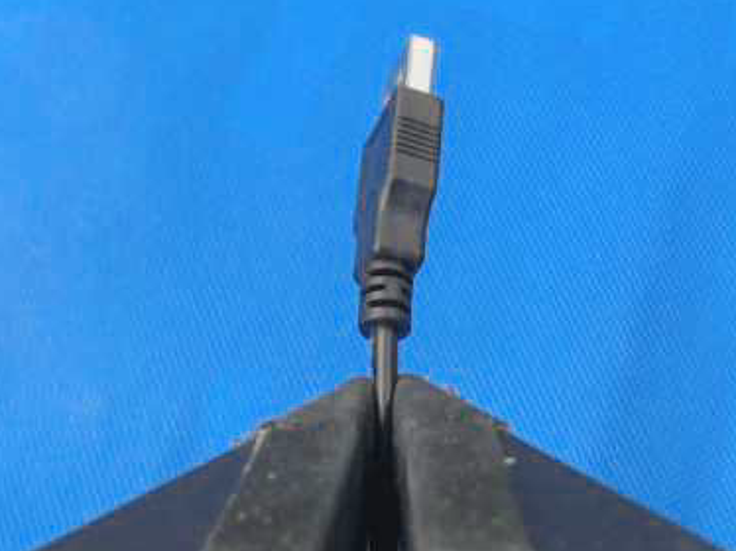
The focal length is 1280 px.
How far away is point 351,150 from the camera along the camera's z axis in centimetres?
26.8

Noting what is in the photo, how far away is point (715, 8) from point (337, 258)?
0.107 meters

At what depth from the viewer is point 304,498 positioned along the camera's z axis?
0.111 metres

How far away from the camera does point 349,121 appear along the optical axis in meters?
0.271

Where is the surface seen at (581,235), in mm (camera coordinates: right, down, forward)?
(44, -8, 261)

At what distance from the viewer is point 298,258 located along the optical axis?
255 millimetres

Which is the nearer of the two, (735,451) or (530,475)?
(530,475)

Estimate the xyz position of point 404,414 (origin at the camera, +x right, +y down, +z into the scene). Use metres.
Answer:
(0.004, 0.015, 0.138)

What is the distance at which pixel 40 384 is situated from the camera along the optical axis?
0.787ft

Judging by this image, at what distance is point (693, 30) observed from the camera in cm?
28.7

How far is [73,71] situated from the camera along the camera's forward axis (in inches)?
10.76

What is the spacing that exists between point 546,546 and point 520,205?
0.564 feet

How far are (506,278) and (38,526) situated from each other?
0.101m

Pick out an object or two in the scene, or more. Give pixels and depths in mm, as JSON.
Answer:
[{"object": "plug", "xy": [402, 162], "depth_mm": 147}]

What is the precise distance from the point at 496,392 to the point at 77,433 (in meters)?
0.079

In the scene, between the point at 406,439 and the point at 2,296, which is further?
the point at 2,296

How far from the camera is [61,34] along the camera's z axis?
0.911ft

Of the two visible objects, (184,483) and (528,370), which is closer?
(184,483)
